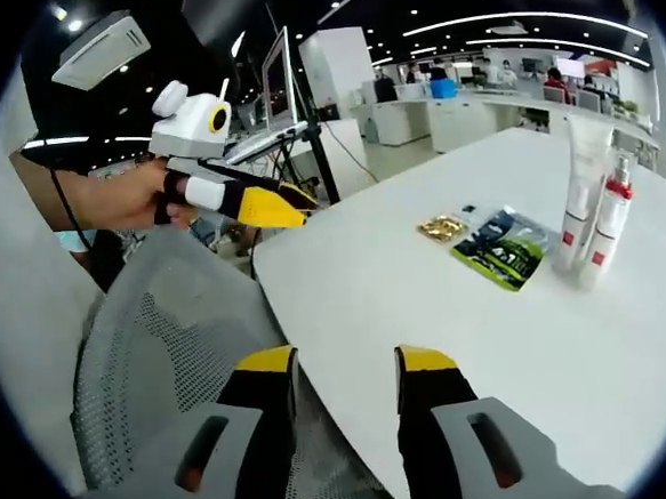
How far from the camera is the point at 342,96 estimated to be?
3.848 m

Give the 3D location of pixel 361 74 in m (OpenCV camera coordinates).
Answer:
(0.501, -3.335, 3.714)

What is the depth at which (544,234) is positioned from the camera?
26.0 centimetres

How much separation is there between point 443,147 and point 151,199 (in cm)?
315.7

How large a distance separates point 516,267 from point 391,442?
0.805 feet

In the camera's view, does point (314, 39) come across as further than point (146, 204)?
Yes

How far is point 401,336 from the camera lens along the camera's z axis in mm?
230

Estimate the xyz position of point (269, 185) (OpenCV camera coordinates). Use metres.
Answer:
(-0.068, -0.067, 0.242)

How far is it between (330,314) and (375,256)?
0.115m

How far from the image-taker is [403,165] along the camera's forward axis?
2673 millimetres

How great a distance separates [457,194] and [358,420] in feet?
1.393

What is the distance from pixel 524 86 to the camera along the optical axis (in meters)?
2.715

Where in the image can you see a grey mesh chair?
(150, 362)

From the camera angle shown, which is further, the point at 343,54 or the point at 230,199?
the point at 343,54

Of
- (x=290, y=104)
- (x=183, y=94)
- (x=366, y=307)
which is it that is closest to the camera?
(x=183, y=94)

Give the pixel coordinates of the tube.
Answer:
[584,185]

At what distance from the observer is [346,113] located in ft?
13.213

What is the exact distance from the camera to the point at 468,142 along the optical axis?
2271mm

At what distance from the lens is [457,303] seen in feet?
0.783

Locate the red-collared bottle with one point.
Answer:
[608, 231]
